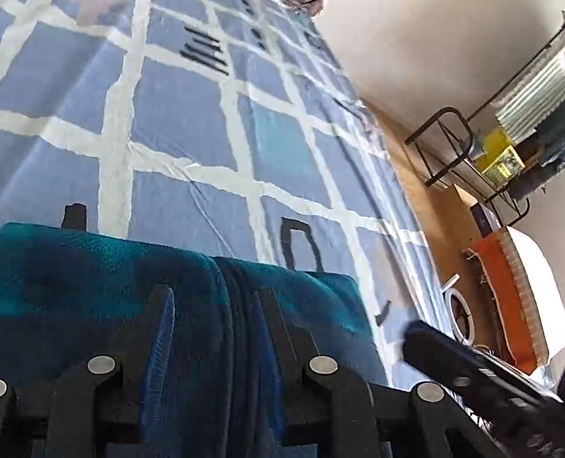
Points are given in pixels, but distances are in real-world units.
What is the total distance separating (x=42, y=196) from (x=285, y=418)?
257 millimetres

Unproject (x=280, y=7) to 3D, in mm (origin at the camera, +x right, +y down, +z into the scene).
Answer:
(21, -649, 931)

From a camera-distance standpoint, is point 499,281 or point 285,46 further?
point 499,281

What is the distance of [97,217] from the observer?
26.2 centimetres

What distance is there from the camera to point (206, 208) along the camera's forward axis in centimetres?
34.6

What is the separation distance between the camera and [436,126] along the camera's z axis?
2078mm

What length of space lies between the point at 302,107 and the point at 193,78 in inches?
8.73

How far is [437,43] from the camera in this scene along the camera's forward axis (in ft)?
5.880

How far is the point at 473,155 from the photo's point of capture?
6.572 feet

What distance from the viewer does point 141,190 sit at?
30.5 centimetres

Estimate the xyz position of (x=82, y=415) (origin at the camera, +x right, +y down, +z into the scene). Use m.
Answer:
(-0.037, 0.038, 0.056)

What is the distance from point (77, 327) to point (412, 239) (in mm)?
577

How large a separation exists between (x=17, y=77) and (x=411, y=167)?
1.913 m

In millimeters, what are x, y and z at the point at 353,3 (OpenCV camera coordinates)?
(400, -1084, 1513)

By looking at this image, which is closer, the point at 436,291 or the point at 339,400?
the point at 339,400

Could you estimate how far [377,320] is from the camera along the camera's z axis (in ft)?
1.447

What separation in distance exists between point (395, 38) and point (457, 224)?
1050 millimetres

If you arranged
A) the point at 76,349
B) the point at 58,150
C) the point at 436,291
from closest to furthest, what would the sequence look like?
the point at 76,349, the point at 58,150, the point at 436,291

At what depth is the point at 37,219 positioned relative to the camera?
224 mm

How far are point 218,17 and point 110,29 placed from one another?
0.934 ft

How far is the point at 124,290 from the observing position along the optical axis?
184mm

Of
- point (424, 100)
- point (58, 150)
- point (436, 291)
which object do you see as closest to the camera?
point (58, 150)
